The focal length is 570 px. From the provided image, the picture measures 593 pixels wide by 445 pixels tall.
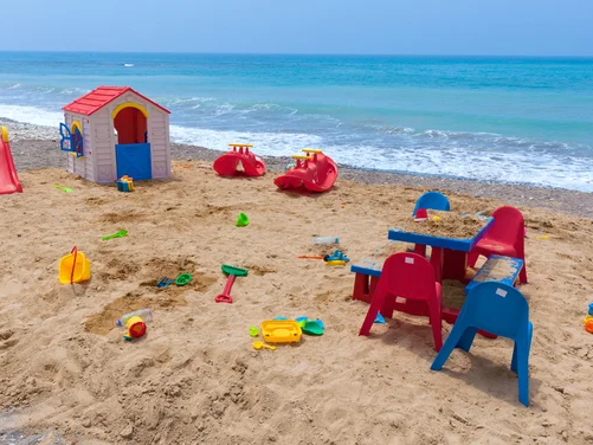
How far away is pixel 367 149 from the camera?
1551 cm

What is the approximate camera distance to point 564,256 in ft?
22.1

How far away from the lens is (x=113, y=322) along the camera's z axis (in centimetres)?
479

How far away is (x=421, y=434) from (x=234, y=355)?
1.48 metres

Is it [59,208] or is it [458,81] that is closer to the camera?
[59,208]

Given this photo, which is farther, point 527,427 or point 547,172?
point 547,172

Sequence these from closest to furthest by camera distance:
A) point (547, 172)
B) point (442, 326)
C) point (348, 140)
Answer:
point (442, 326)
point (547, 172)
point (348, 140)

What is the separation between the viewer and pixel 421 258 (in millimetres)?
4319

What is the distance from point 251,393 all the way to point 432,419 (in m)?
1.20

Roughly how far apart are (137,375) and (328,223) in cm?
430

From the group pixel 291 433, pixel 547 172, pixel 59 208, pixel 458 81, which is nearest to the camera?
pixel 291 433

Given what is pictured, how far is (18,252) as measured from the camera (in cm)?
628

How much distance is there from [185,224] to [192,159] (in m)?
5.65

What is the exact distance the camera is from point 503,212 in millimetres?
5908

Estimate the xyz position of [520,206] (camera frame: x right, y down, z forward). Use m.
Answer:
(3.60, -0.26, 9.26)

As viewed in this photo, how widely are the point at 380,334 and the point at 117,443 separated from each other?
2.20 meters

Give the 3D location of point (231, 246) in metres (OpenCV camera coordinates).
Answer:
(-0.77, 0.29, 6.75)

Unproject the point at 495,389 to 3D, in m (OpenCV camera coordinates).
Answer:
(1.38, 1.16, 3.98)

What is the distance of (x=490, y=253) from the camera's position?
5.74 meters

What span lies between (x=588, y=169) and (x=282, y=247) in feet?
30.4

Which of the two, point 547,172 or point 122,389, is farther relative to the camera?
point 547,172

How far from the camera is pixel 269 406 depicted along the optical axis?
3.76 meters

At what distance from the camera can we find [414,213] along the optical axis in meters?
5.98
